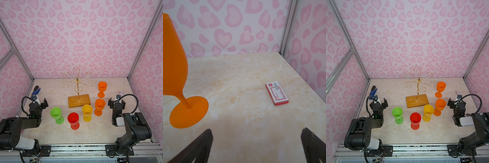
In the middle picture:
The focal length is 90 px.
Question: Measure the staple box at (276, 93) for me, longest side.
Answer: 7.1 centimetres

